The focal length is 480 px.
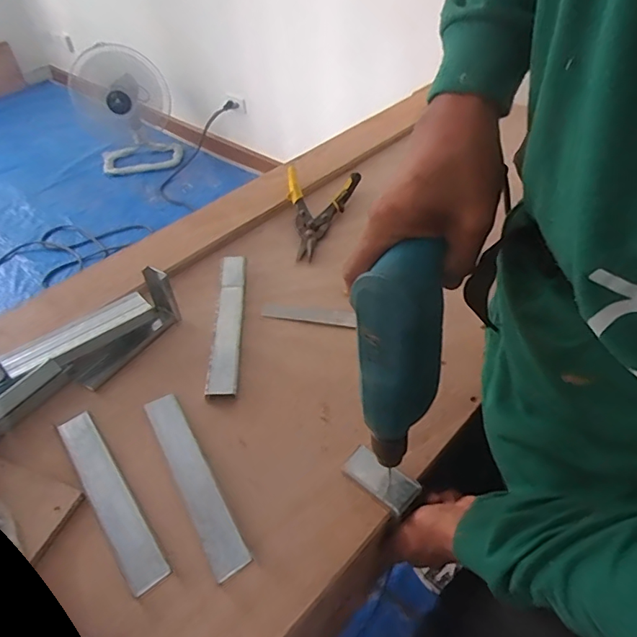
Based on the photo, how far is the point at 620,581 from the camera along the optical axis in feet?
0.92

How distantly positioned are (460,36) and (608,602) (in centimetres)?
36.1

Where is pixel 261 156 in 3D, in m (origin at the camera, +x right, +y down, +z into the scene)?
(-0.263, -0.754, 2.251)

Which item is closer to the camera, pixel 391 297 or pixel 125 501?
pixel 391 297

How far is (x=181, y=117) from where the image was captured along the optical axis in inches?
90.09

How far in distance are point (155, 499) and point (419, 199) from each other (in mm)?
402

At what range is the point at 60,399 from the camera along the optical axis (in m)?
0.59

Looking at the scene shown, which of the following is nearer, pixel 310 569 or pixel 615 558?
pixel 615 558

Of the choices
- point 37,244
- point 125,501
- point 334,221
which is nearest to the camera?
point 125,501

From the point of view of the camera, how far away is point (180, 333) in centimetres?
67.2

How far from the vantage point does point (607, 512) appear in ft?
1.07

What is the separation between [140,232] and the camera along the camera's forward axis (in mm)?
2016

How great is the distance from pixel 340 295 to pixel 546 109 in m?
0.45

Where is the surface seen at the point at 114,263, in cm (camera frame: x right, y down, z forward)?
(-31.4, -8.5, 74.9)

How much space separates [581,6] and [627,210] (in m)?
0.10

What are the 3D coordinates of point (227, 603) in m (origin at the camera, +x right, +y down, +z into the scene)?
(-0.081, 0.253, 0.431)

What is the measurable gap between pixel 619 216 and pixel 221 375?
46.6cm

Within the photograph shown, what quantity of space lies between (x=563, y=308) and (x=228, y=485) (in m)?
0.37

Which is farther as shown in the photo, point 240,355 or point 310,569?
point 240,355

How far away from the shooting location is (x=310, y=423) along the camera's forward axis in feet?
1.82

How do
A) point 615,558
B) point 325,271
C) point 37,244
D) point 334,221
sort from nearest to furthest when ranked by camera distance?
point 615,558, point 325,271, point 334,221, point 37,244

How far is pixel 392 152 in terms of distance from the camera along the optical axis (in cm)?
99.3

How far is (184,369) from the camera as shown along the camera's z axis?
626mm
